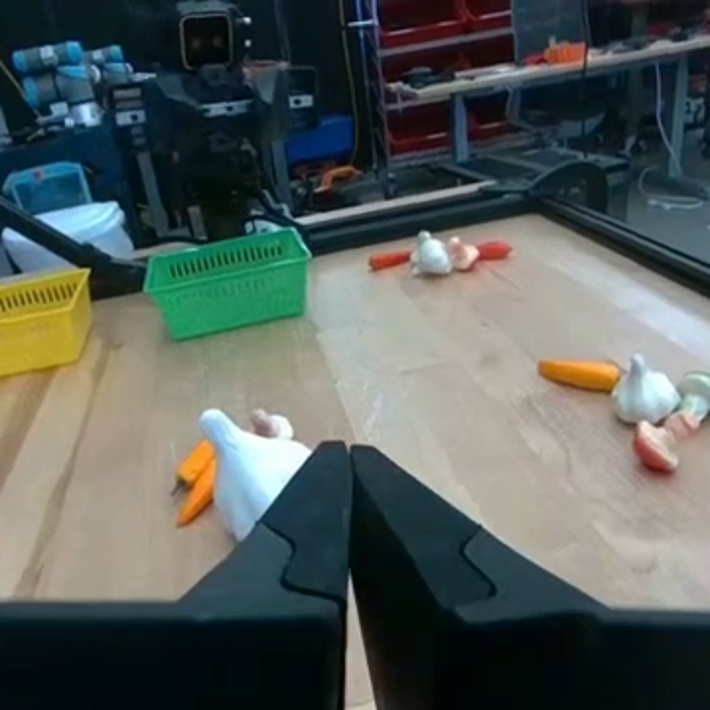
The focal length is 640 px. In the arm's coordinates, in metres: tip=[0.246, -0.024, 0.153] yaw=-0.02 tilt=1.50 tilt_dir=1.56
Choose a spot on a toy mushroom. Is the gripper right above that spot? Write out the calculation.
Toy mushroom: at (705, 391)
Spot straight below the gripper: below the picture
Gap right in the picture ≈ 0.195 m
Gap up in the picture ≈ 0.224 m
Picture right, in the arm's axes = (cos(yaw), sin(yaw)) = (cos(-0.02), sin(-0.02)) = (1.000, -0.020)
Picture up, in the arm's axes = (-sin(yaw), cos(yaw)) = (0.020, 1.000)
Move = gap right * picture right + gap up * picture up = 0.195 * (1.000, -0.020) + 0.224 * (0.020, 1.000) = (0.199, 0.220) m
New position = tip + move = (0.246, -0.024) + (0.199, 0.220) = (0.445, 0.196) m
Distance to move = sqrt(0.199^2 + 0.220^2) = 0.297 m
Lined up (within 0.02 m)? 0.297 >= 0.02, so no
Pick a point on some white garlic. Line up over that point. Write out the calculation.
White garlic: at (647, 395)
Spot straight below the gripper: below the picture
Gap right in the picture ≈ 0.164 m
Gap up in the picture ≈ 0.224 m
Picture right, in the arm's axes = (cos(yaw), sin(yaw)) = (cos(-0.02), sin(-0.02)) = (1.000, -0.020)
Picture up, in the arm's axes = (-sin(yaw), cos(yaw)) = (0.020, 1.000)
Move = gap right * picture right + gap up * picture up = 0.164 * (1.000, -0.020) + 0.224 * (0.020, 1.000) = (0.168, 0.221) m
New position = tip + move = (0.246, -0.024) + (0.168, 0.221) = (0.414, 0.197) m
Distance to move = sqrt(0.168^2 + 0.221^2) = 0.278 m
Lined up before moving (within 0.02 m)? 0.278 >= 0.02, so no
